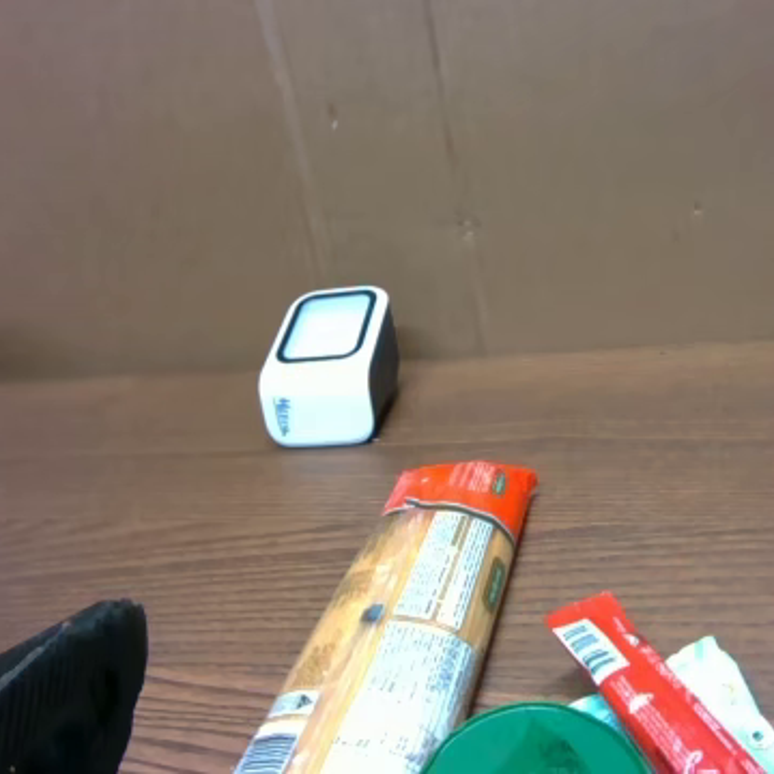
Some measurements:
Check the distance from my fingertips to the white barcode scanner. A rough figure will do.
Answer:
44 centimetres.
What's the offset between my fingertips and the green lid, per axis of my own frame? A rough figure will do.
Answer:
Right by 1 centimetre, down by 10 centimetres, forward by 6 centimetres.
